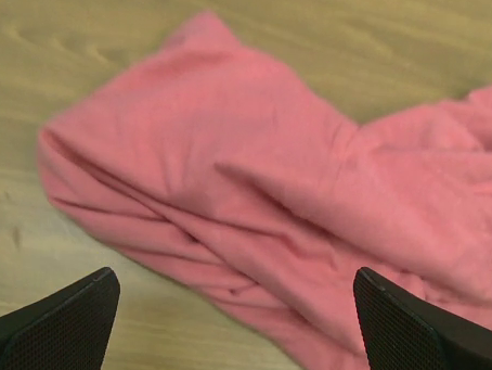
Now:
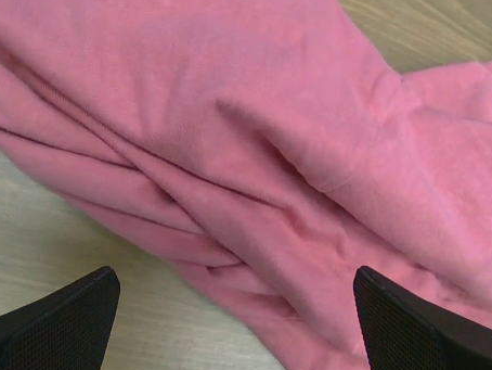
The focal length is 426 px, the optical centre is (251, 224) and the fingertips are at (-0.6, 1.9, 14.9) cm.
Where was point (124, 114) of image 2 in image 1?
[153, 183]
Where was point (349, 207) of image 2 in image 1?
[328, 227]
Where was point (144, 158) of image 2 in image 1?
[171, 212]
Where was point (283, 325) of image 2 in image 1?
[299, 334]
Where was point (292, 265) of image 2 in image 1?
[294, 280]
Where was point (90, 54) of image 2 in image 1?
[128, 147]
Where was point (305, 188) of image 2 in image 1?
[293, 218]
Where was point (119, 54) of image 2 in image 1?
[147, 144]
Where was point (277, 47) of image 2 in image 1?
[255, 120]
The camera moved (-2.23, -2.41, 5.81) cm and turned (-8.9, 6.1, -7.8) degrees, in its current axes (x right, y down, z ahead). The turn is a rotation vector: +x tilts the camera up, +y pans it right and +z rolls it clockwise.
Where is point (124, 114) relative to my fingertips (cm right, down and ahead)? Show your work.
In image 1: (153, 183)
Lens distortion: small
Without the rotation = (153, 183) rotated by (8.9, -6.1, 7.8) degrees = (112, 95)
Shift in y = 95 - 114 = -19 px
Pixels from centre = 95 - 224 = -129 px
Depth = (focal length * move down - pixels from centre * move ahead) / shift = (426 * (-2.41) - (-129) * 5.81) / (-19) = (-1026.66 - (-749.49)) / (-19) = -277.17 / (-19) = 14.6 cm
Right of the camera = (x - centre x) * depth / focal length = (124 - 251) * 14.6 / 426 = -4.4 cm
Down from the camera = (y - centre y) * depth / focal length = (114 - 224) * 14.6 / 426 = -3.8 cm
Offset = (right, down, depth) - fingertips = (-4.4, -3.8, 14.6) - (-0.6, 1.9, 14.9) = (-3.8, -5.7, -0.3) cm
Between the fingers? no
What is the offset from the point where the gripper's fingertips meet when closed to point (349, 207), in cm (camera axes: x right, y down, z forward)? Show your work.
In image 1: (328, 227)
Lens distortion: small
Without the rotation = (328, 227) rotated by (8.9, -6.1, 7.8) degrees = (286, 168)
Shift in x = 286 - 349 = -63 px
Pixels from centre = 286 - 251 = 35 px
Depth = (focal length * move right - pixels from centre * move ahead) / shift = (426 * (-2.23) - 35 * 5.81) / (-63) = (-949.98 - 203.35) / (-63) = -1153.33 / (-63) = 18.3 cm
Right of the camera = (x - centre x) * depth / focal length = (349 - 251) * 18.3 / 426 = 4.2 cm
Down from the camera = (y - centre y) * depth / focal length = (207 - 224) * 18.3 / 426 = -0.7 cm
Offset = (right, down, depth) - fingertips = (4.2, -0.7, 18.3) - (-0.6, 1.9, 14.9) = (4.8, -2.6, 3.4) cm
Between the fingers? no
